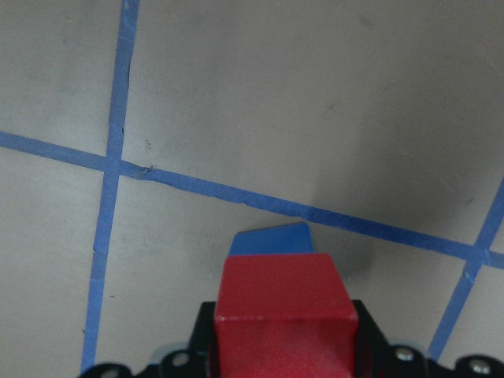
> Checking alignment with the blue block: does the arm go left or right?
right
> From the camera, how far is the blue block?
21.4 centimetres
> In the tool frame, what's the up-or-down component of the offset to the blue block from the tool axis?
2.3 centimetres up
